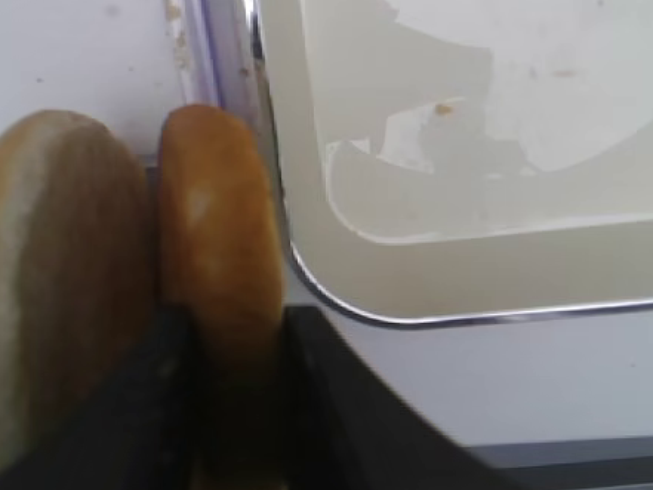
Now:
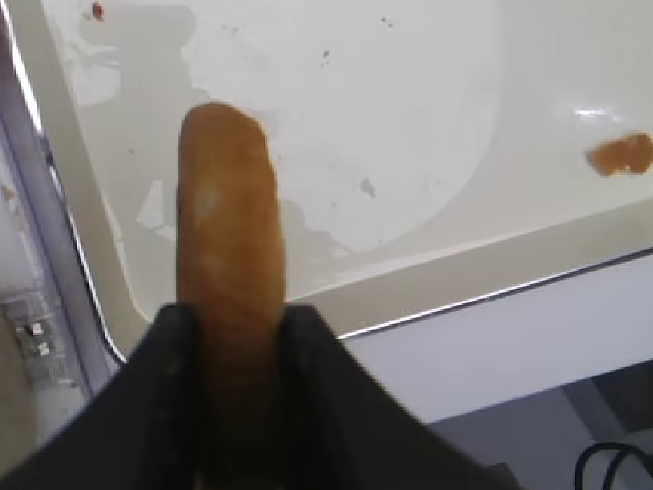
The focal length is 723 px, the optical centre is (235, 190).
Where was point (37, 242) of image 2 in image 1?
[205, 87]
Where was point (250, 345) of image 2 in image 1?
moved
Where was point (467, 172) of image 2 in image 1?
out of view
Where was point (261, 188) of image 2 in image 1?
moved
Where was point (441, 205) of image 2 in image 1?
out of view
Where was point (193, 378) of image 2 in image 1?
on the gripper
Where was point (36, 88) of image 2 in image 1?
out of view
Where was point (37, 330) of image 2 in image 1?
hidden
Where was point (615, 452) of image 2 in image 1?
out of view
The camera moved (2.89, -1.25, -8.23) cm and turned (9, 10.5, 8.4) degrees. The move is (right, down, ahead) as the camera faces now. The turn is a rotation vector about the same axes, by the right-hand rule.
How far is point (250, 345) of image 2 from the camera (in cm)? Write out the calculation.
Match in image 1: it moved, so can't triangulate
Estimated depth: about 10.7 cm
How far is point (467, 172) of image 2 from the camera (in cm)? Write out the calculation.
Match in image 1: out of view, so can't triangulate
Estimated depth: about 27.8 cm
